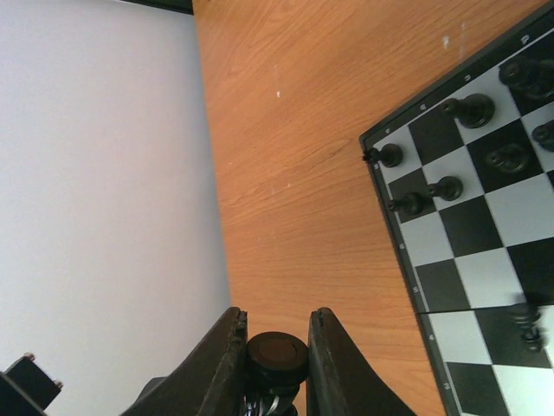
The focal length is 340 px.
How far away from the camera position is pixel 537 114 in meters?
0.170

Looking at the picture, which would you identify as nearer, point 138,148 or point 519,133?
point 519,133

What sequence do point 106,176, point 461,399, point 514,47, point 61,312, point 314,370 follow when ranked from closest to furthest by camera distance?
1. point 314,370
2. point 514,47
3. point 461,399
4. point 61,312
5. point 106,176

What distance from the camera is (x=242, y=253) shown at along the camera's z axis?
1.668 ft

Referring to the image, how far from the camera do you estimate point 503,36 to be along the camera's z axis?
7.11 inches

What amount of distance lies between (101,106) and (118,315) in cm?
34.0

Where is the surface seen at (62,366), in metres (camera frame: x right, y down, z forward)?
(-0.305, 0.227, 0.477)

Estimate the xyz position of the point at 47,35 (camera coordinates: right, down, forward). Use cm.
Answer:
(-36.8, -27.3, 53.7)

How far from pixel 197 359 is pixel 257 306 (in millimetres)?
436

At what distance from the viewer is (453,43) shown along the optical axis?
8.64 inches

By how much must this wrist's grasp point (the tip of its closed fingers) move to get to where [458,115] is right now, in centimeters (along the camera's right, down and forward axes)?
(9.7, -8.2, 8.6)

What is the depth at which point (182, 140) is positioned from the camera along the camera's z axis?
61.9 centimetres

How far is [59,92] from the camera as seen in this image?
0.532 meters

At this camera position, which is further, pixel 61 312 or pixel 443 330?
pixel 61 312

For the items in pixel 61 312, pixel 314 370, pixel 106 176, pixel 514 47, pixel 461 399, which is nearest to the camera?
pixel 314 370

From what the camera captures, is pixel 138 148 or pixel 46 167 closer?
pixel 46 167

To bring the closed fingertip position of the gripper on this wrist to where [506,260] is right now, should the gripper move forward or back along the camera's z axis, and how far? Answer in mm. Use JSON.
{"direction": "forward", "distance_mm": 92}

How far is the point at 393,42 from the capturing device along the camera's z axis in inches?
10.17

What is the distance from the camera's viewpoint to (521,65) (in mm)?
145

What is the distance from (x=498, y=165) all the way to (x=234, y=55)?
0.405 meters

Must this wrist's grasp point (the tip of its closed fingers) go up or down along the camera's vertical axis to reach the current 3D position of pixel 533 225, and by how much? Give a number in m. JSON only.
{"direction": "up", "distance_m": 0.022}

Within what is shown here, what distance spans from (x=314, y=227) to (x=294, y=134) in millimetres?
104

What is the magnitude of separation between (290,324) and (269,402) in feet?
1.115

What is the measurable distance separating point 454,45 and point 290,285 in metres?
0.292

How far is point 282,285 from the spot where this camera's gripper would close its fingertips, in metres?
0.333

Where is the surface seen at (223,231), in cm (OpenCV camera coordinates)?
(-8.8, 4.2, 56.4)

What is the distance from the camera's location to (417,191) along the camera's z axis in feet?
0.762
